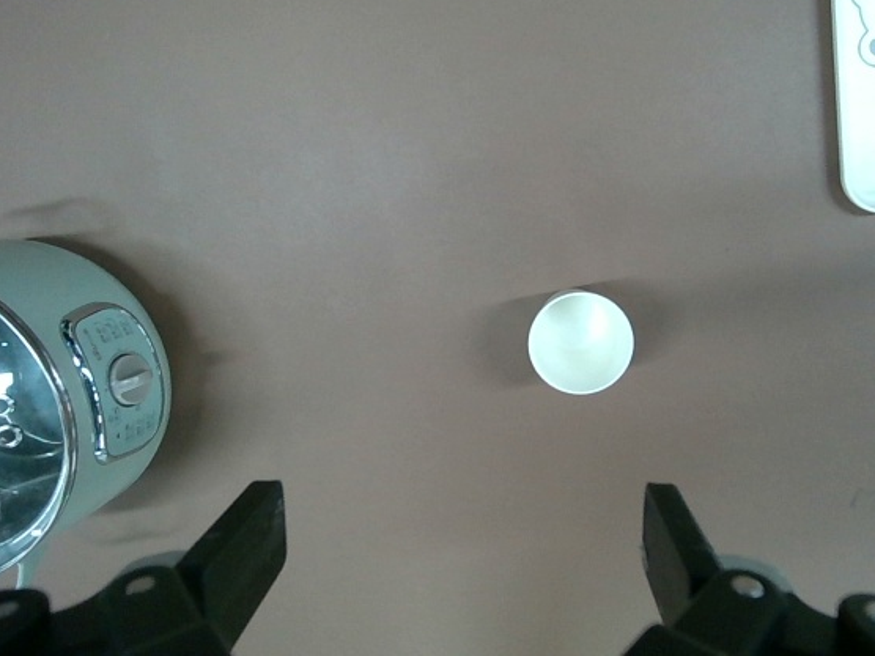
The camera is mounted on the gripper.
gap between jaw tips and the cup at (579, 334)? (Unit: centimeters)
36.7 centimeters.
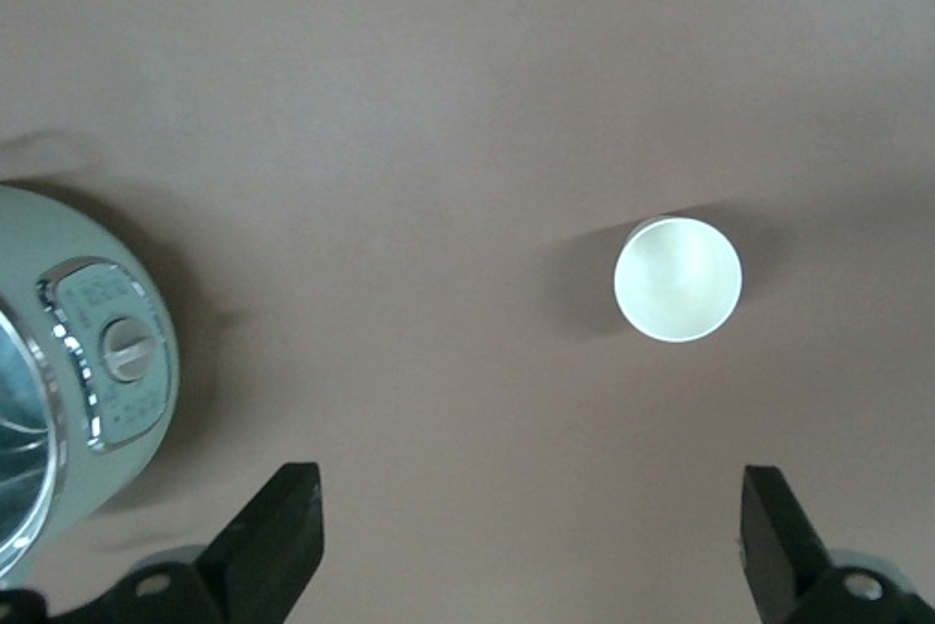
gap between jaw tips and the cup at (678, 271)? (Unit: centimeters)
35.8 centimeters.
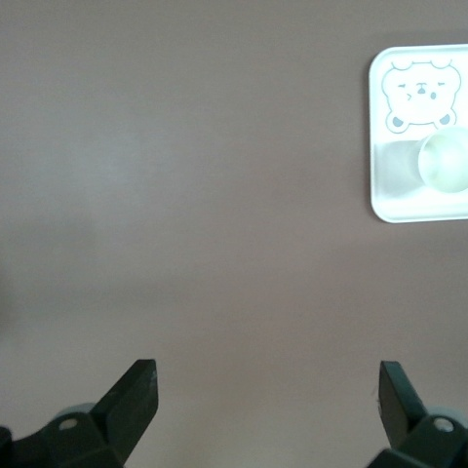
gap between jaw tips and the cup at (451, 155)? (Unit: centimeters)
43.9 centimeters.
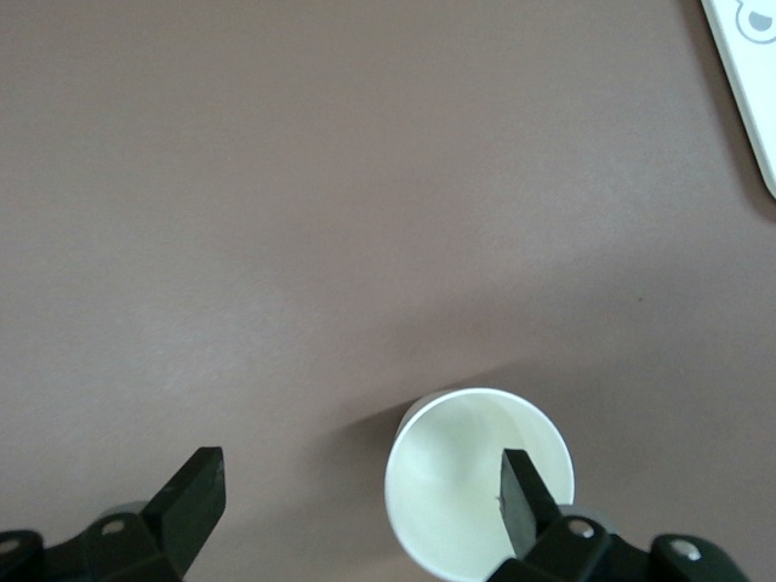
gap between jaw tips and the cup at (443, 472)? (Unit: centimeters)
11.0 centimeters.
